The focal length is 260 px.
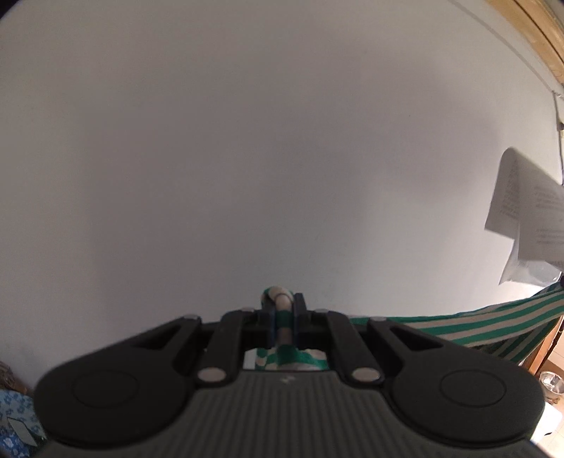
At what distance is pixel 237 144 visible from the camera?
14.03 inches

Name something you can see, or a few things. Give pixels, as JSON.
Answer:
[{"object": "blue patterned cloth", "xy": [11, 415]}]

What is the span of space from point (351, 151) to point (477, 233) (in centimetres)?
39.1

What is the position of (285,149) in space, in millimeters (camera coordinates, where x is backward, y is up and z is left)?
(-374, 125, 7)

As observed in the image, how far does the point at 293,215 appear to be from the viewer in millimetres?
406

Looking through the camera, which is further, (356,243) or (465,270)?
(465,270)

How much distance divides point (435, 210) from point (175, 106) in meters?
0.494

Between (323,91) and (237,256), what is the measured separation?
0.292m

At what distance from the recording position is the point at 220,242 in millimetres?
394

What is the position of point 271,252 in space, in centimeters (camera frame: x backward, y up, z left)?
(-41.7, -3.0, 3.0)

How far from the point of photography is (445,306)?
1.801ft

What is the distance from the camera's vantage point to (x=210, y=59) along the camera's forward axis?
1.006 ft

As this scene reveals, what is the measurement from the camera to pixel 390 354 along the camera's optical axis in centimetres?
6.8

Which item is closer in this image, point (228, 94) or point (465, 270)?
point (228, 94)

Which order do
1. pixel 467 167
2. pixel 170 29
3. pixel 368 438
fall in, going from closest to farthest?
pixel 368 438
pixel 170 29
pixel 467 167

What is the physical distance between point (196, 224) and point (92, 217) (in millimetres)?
183

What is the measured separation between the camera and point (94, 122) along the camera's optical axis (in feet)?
0.954

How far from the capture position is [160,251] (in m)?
0.376
